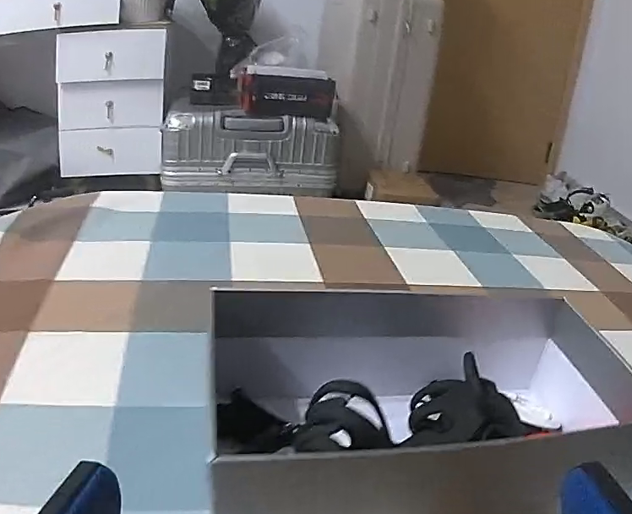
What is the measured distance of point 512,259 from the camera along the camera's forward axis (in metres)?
0.453

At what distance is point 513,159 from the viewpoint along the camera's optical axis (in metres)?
2.256

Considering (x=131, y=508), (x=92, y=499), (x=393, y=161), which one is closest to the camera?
(x=92, y=499)

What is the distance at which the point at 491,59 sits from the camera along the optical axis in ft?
6.649

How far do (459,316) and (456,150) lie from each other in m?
2.086

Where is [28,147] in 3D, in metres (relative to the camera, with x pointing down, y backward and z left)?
(-0.383, -1.501, 0.941)

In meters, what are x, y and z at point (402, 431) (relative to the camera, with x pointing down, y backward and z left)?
(0.083, -0.236, -0.041)

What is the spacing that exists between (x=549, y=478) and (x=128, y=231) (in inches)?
14.10

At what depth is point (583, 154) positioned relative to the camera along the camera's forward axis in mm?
2111

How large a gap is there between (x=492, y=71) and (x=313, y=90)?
1.109m

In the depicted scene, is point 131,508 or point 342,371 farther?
point 342,371

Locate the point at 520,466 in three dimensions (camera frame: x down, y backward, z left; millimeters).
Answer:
(70, -156, -70)

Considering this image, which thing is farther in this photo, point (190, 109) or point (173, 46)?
point (173, 46)

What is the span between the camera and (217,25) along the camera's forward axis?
64.83 inches

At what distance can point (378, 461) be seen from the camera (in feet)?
0.463

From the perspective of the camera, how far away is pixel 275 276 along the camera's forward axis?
14.49 inches

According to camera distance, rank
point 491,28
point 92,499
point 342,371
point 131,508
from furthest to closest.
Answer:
point 491,28 → point 342,371 → point 131,508 → point 92,499

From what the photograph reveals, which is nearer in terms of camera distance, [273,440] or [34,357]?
[273,440]

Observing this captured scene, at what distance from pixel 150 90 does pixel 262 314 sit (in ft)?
4.661

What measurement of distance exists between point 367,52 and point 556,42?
114.0 cm

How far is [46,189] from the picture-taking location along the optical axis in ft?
5.030

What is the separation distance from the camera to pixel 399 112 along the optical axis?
1570 mm

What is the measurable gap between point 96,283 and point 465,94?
2045mm
